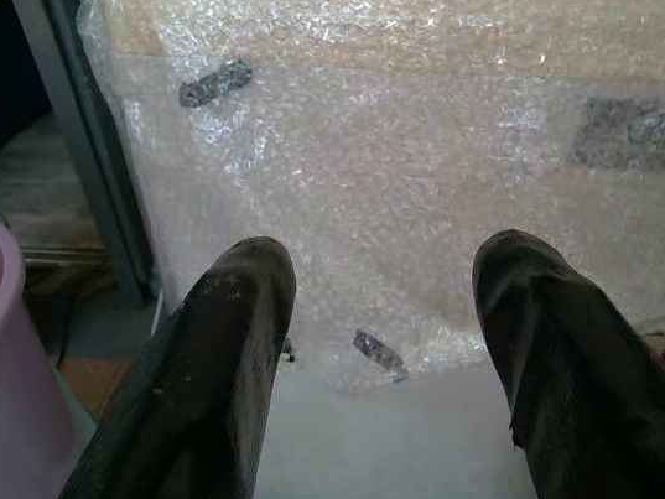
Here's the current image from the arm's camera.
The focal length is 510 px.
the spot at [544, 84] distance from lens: 308 millimeters.
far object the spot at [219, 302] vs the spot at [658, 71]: The spot at [658, 71].
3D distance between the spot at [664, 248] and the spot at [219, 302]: 398 millimeters.
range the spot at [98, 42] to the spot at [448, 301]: 326 millimeters.
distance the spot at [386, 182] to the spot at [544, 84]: 119 millimeters.
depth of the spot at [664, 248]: 368 millimeters.
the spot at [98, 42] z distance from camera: 370 millimeters.
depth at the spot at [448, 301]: 393 millimeters.
